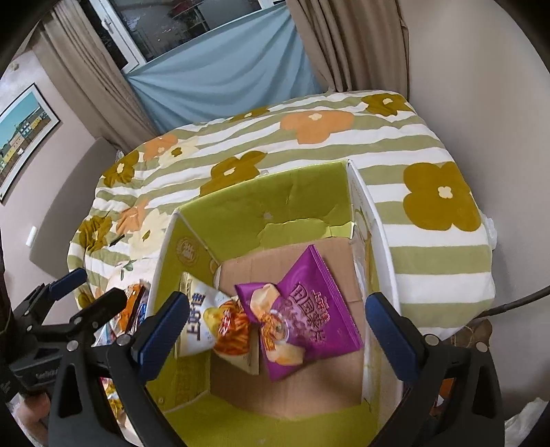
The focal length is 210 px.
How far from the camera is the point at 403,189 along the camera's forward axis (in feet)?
1.691

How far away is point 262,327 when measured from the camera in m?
0.236

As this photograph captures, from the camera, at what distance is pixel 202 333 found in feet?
0.745

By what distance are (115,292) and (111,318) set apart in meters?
0.020

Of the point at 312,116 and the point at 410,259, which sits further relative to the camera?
the point at 312,116

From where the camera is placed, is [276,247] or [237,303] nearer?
[237,303]

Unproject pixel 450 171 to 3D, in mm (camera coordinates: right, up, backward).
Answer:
(547, 198, -468)

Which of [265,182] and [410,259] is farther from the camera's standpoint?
[410,259]

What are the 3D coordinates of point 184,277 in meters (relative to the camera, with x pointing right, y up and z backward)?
(-0.128, -0.060, -0.273)

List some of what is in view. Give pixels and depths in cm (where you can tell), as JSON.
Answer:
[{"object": "green-striped flowered quilt", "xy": [429, 199], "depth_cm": 46.5}, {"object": "purple chip bag", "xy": [309, 309], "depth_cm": 21.1}, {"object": "white Oishi snack bag", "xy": [213, 320], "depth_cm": 23.1}, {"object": "black cable", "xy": [516, 303]}, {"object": "green-lined cardboard box", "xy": [309, 192], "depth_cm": 26.1}]

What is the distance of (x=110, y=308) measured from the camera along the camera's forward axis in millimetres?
109

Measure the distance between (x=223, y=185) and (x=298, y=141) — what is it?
0.330 metres

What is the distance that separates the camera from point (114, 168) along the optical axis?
105.2 cm

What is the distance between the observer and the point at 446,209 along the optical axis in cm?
43.2

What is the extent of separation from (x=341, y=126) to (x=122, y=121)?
1.464 m

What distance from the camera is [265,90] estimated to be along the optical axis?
1.162m

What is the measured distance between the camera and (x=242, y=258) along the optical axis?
1.141 ft

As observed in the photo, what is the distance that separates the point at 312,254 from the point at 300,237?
71 millimetres
